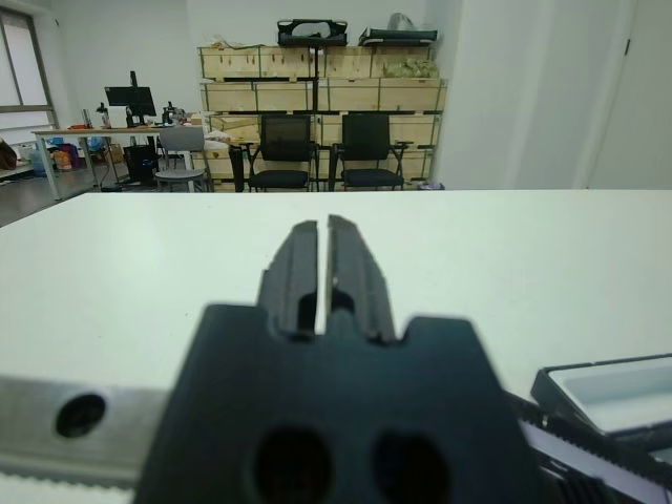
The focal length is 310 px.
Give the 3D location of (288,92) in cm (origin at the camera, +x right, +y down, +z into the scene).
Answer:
(-30.0, -150.3, 288.4)

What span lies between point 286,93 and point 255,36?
2.284 ft

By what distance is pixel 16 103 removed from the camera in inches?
139.61

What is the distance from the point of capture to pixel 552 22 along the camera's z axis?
2.21 meters

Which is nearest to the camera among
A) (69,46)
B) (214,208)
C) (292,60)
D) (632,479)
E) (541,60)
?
(632,479)

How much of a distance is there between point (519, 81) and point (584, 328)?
292.5 centimetres

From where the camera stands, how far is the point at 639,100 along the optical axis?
198.3 centimetres

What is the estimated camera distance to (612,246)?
1.350 feet

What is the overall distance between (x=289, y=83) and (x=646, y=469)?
10.585 ft

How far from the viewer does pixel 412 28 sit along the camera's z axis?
2.90 meters

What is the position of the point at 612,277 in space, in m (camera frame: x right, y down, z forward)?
(0.325, 0.026, 0.338)

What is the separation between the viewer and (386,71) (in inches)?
112.94

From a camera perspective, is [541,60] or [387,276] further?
[541,60]

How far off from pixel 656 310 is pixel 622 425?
21.2cm

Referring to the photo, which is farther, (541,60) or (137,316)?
(541,60)

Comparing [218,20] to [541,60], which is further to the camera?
[218,20]

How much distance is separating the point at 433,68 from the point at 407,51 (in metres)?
0.28

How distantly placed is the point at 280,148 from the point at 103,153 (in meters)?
2.67

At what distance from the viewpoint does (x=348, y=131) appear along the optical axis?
2.72 metres

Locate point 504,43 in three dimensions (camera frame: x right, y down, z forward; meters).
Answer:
(1.428, -1.633, 2.367)

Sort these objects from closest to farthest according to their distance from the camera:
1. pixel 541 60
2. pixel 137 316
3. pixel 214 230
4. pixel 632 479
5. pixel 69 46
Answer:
pixel 632 479 < pixel 137 316 < pixel 214 230 < pixel 541 60 < pixel 69 46

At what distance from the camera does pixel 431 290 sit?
0.32 metres

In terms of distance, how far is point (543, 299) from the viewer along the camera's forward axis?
30.2 centimetres
